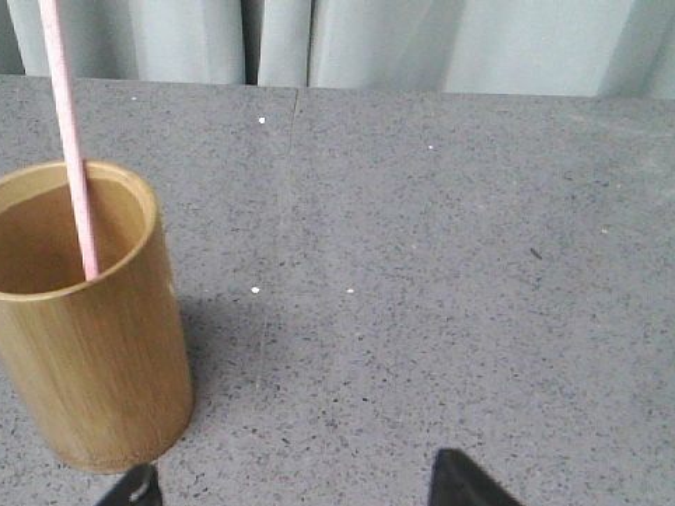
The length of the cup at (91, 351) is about 14.6 centimetres.
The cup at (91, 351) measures 7.5 centimetres across.
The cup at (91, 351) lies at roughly 26.5 centimetres from the camera.
